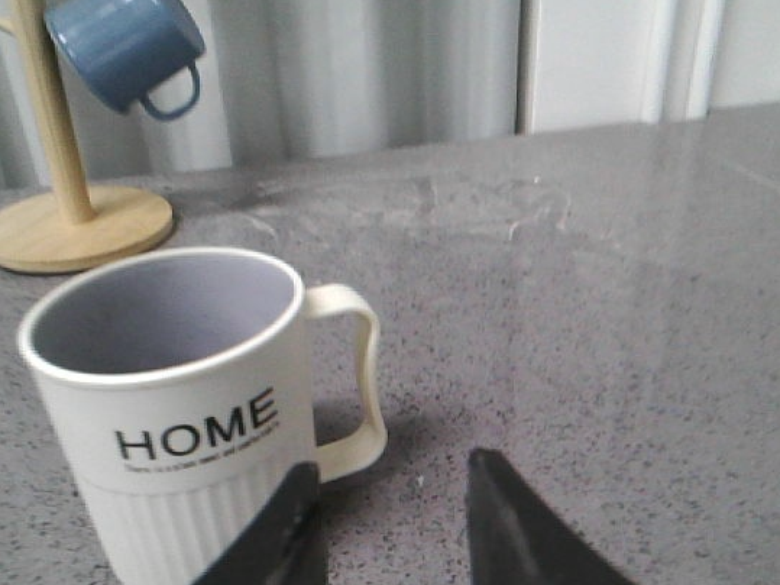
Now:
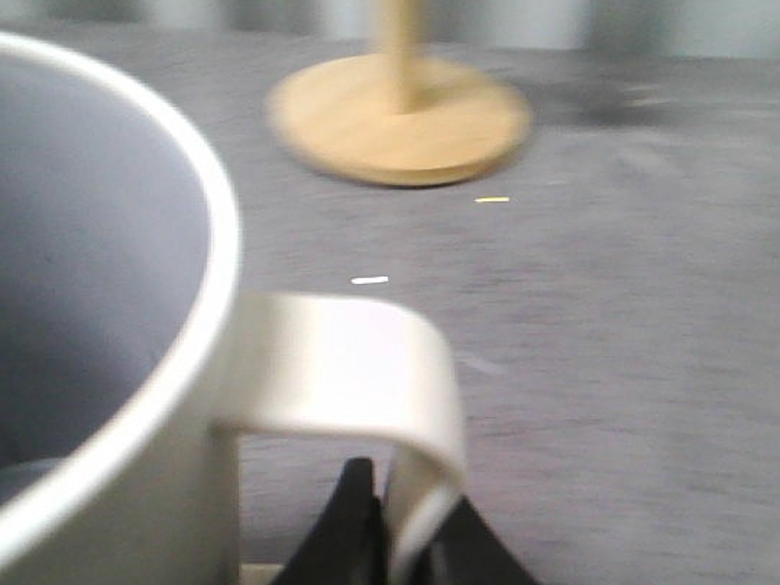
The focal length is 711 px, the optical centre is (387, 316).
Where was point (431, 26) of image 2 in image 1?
[114, 166]
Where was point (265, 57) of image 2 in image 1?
out of view
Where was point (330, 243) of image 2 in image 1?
[24, 314]
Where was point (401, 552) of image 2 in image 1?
moved
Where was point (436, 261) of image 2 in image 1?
hidden
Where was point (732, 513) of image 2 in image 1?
hidden
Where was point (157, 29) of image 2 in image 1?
out of view
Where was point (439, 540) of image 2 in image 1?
on the gripper
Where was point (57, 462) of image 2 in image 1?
out of view
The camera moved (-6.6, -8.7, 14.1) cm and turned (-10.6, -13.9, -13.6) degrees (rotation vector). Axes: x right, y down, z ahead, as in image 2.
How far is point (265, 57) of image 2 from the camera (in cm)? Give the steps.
Match in image 1: out of view, so can't triangulate
Depth ~ 45.5 cm
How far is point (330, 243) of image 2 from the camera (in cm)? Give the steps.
Match in image 1: (24, 314)
Lens distortion: small
Corrected for the turn = (24, 314) rotated by (10.6, 13.9, 13.6) degrees = (238, 126)
Disparity in y = 126 - 243 = -117 px
Pixels from centre = 126 - 316 = -190 px
Depth = (focal length * move down - pixels from centre * move ahead) / disparity = (711 * (-8.7) - (-190) * 14.1) / (-117) = (-6185.7 - (-2679)) / (-117) = -3506.7 / (-117) = 30.0 cm
